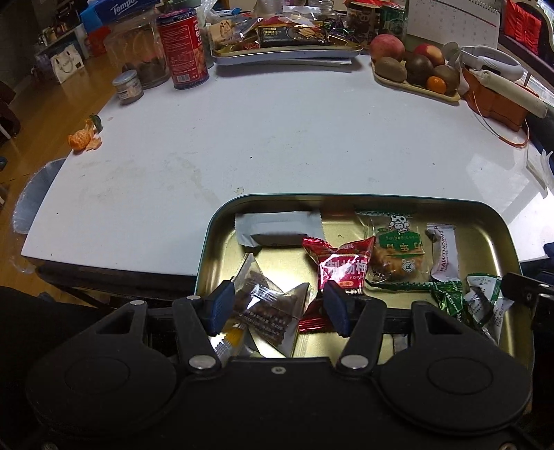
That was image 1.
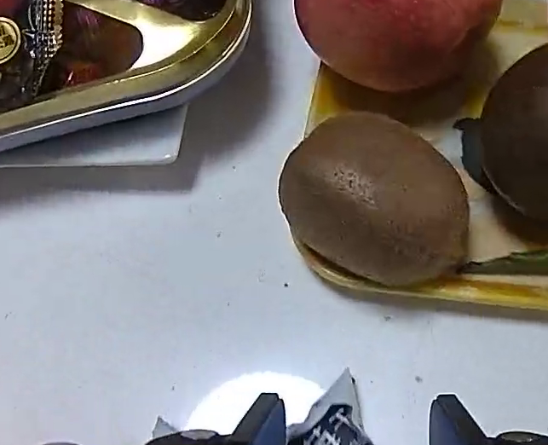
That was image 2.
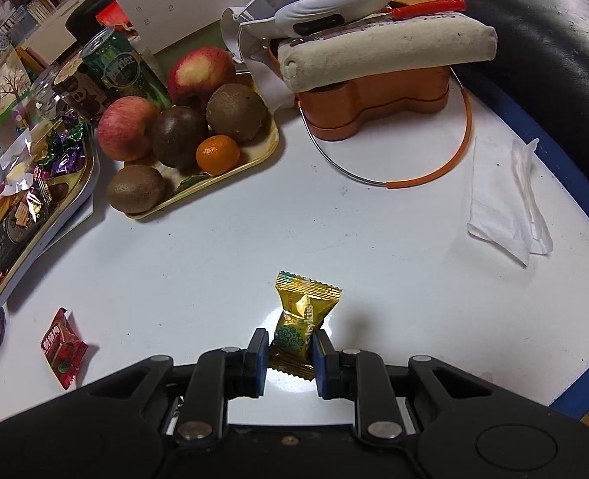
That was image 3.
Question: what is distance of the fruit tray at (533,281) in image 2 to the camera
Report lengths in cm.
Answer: approximately 21.0 cm

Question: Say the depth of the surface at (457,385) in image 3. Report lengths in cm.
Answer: approximately 7.3 cm

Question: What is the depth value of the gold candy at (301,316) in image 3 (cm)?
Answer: approximately 14.2 cm

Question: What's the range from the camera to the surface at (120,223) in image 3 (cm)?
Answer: approximately 33.4 cm

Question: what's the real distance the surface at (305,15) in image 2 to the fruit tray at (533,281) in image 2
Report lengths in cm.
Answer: approximately 12.6 cm

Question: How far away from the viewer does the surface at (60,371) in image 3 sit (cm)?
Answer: approximately 25.8 cm

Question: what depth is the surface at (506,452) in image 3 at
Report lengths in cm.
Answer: approximately 4.0 cm

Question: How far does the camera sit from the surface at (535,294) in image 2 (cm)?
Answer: approximately 20.1 cm

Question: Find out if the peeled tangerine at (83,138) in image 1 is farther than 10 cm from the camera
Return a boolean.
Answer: true

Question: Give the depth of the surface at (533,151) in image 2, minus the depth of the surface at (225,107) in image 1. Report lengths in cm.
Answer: -18.2 cm

